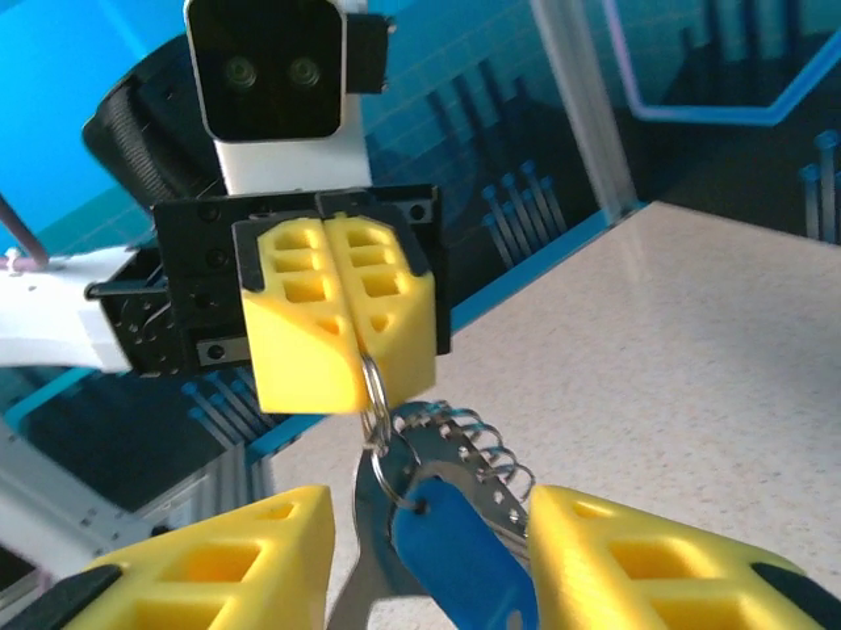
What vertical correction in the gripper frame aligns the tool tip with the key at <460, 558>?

3.4 centimeters down.

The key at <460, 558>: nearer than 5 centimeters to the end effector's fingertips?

Yes.

